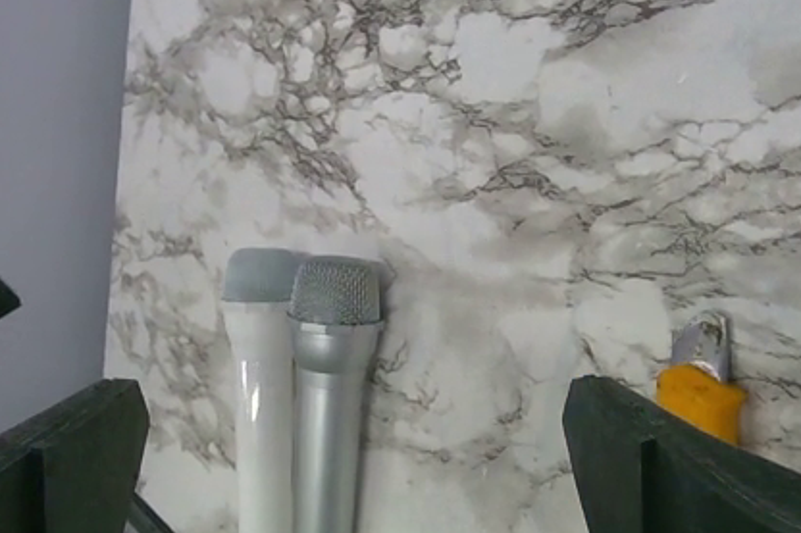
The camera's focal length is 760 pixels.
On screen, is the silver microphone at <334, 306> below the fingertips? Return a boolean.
False
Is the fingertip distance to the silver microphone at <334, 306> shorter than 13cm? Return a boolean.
False
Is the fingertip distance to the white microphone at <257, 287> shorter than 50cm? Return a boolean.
True
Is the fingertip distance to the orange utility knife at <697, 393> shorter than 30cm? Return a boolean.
True
